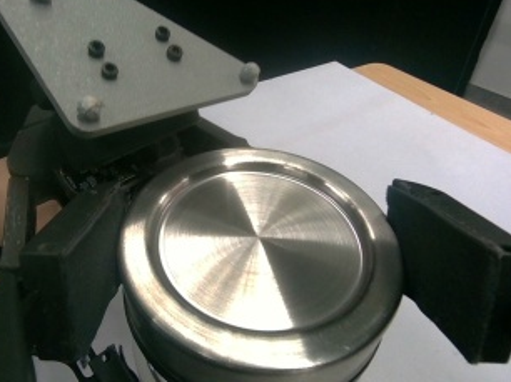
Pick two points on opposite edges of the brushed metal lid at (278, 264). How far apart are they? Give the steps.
Real size ≈ 6.3 cm
Edge pixels: (121, 264), (399, 264)
Apparent size = 399 − 121 = 278 px
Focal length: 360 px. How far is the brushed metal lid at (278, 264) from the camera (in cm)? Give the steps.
Distance = focal length × real size ÷ apparent size = 360 × 6.3 ÷ 278 = 8.2 cm
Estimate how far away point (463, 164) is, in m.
0.38
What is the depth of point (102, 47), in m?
0.10
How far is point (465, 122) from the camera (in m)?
0.47
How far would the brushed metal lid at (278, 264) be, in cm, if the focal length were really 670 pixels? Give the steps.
Distance = focal length × real size ÷ apparent size = 670 × 6.3 ÷ 278 = 15.2 cm
